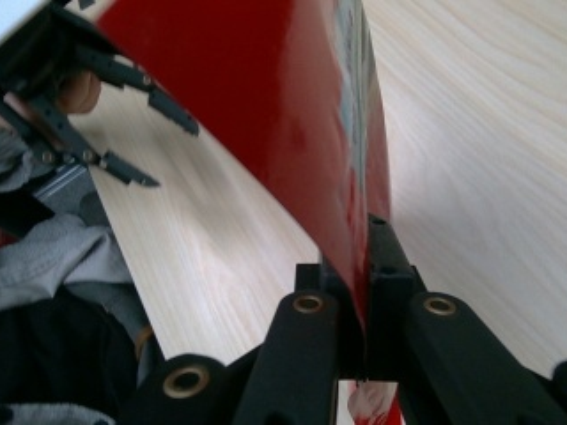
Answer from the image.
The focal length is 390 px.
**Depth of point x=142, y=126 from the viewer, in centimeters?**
41 cm.

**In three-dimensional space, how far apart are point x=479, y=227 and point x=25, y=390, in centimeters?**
41 cm.

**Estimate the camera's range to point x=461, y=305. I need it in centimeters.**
7 cm.

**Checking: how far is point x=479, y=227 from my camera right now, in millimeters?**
257 mm.

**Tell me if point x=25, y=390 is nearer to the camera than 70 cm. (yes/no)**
Yes.

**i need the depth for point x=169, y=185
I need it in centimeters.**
37 cm.

